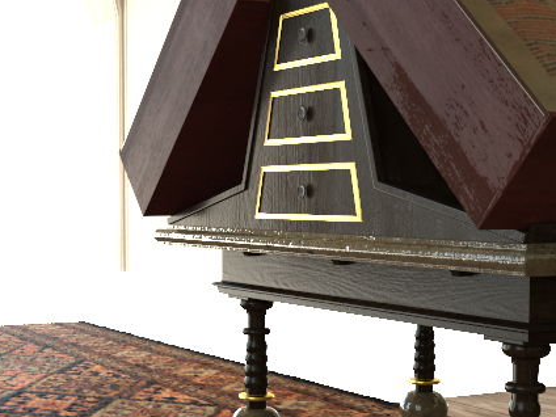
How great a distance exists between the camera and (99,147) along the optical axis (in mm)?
20018

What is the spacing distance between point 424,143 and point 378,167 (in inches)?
12.2

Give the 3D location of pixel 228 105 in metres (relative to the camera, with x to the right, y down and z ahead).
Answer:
(-0.14, -0.28, 3.26)

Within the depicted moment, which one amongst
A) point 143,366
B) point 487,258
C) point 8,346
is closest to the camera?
point 487,258

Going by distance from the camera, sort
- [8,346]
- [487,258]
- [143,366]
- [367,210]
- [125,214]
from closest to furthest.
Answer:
[487,258] < [367,210] < [143,366] < [8,346] < [125,214]

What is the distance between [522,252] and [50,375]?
627 centimetres

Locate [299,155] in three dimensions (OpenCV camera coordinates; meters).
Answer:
(0.05, -0.13, 2.90)

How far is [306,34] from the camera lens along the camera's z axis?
9.36ft

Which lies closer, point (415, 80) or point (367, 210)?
point (415, 80)

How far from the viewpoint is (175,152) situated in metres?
3.32

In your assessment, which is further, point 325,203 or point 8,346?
point 8,346

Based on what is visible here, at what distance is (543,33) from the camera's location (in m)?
2.27

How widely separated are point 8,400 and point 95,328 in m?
3.86

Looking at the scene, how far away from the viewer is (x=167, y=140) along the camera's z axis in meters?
3.33

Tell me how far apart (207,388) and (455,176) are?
550cm

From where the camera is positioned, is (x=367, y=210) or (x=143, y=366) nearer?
(x=367, y=210)

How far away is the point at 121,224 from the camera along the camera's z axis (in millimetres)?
19275

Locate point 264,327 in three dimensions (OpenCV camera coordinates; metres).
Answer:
(-0.04, 0.36, 3.47)

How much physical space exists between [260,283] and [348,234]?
25.7 inches

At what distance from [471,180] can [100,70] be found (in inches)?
717

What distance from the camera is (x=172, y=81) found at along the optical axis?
3.30 metres

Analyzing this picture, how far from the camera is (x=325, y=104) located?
2799mm

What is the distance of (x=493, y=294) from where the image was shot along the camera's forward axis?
8.09 ft
